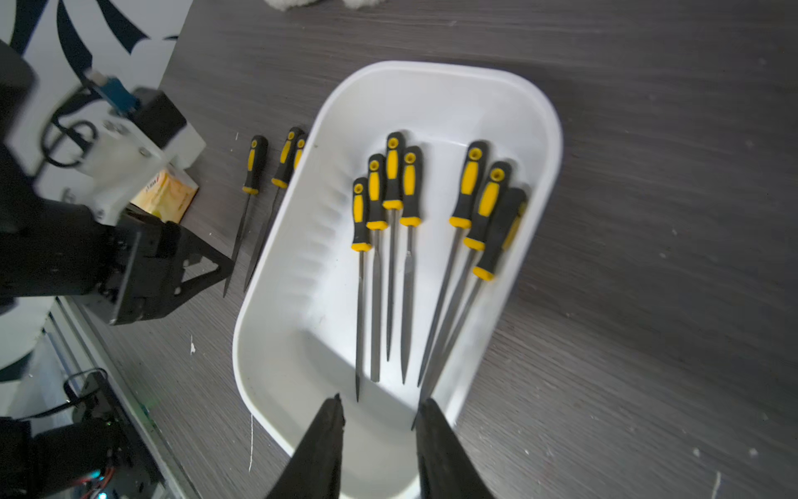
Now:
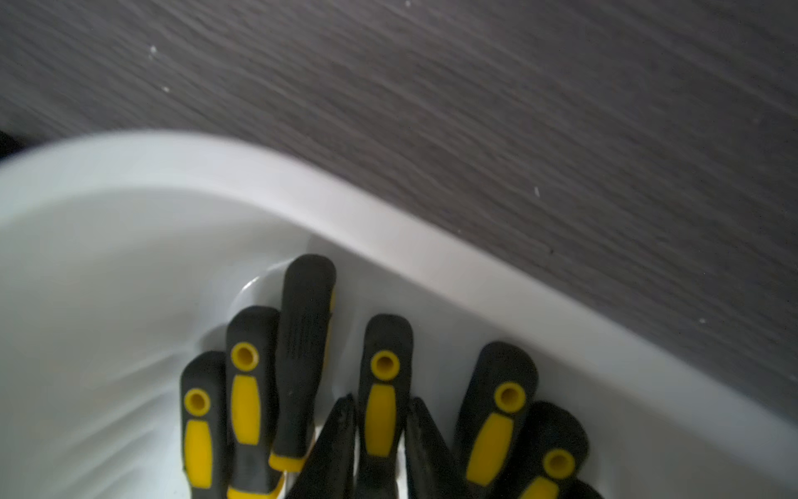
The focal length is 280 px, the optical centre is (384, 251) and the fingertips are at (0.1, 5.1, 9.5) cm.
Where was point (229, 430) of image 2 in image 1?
[369, 196]
